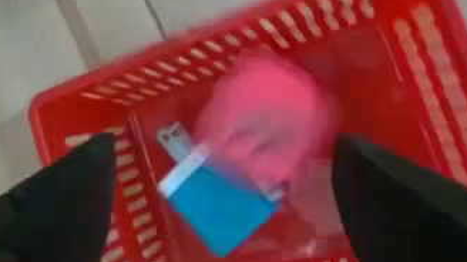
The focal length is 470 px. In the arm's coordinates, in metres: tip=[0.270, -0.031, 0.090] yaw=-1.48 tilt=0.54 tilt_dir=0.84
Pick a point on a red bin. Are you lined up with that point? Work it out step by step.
Red bin: pixel (433, 51)
Spot straight below the gripper: (286, 131)
Gap right in the image: about 0.050 m
Gap up in the image: about 0.029 m
Image right, in the arm's axes = (cos(yaw), sin(yaw)) = (cos(-1.48), sin(-1.48)) = (0.091, -0.996)
Image up, in the arm's axes = (-sin(yaw), cos(yaw)) = (0.996, 0.091)
Move = gap right * image right + gap up * image up = 0.050 * (0.091, -0.996) + 0.029 * (0.996, 0.091) = (0.033, -0.047) m
Target = tip + move = (0.270, -0.031) + (0.033, -0.047) = (0.303, -0.078) m
Length of the move = sqrt(0.033^2 + (-0.047)^2) = 0.057 m
Lined up (within 0.02 m)? 0.057 >= 0.02, so no
